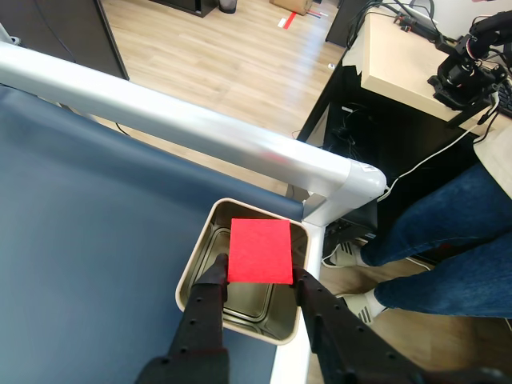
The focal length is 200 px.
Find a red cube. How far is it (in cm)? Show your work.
Location: (261, 249)
Edge pixels: (259, 282), (261, 219)
Apparent size = sqrt((261 - 259)**2 + (282 - 219)**2) = 63 px
Actual size ~ 3.7 cm
Distance = focal length * actual size / apparent size = 200 * 3.7 / 63 = 11.7 cm
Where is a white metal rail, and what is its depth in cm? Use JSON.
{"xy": [200, 127], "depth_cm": 17.2}
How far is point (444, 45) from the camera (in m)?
0.497
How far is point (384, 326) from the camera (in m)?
0.752
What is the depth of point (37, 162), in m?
0.228
